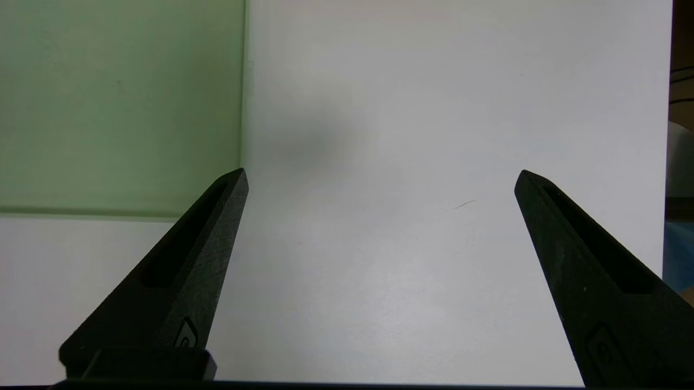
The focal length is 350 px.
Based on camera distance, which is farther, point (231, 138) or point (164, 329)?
point (231, 138)

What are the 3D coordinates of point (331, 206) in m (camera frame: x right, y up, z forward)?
(-0.016, -0.008, 0.312)

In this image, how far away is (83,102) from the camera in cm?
29.5

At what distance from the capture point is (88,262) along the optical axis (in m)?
0.294

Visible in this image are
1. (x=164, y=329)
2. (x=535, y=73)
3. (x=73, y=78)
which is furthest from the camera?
(x=535, y=73)

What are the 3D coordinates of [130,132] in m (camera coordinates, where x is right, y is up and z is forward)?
(-0.187, 0.055, 0.298)

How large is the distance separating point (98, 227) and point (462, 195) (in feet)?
1.043

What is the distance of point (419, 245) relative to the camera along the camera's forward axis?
0.319 metres

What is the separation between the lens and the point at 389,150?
31.7 centimetres

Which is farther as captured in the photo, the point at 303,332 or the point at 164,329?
the point at 303,332

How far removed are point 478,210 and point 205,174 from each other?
9.69 inches

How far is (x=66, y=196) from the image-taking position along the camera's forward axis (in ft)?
0.961

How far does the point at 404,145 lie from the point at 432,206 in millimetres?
61

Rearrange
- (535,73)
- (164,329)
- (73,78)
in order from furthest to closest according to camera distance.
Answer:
(535,73)
(73,78)
(164,329)

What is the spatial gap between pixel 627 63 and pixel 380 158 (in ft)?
0.857

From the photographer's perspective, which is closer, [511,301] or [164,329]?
[164,329]

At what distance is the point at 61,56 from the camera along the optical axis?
0.962ft

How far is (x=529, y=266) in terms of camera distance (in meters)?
0.327

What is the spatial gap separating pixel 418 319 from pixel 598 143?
9.47 inches

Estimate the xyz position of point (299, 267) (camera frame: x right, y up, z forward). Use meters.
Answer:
(-0.044, -0.062, 0.310)

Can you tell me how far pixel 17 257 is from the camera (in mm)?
289

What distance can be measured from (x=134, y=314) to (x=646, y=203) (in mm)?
426

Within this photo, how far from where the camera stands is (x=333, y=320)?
31.2cm
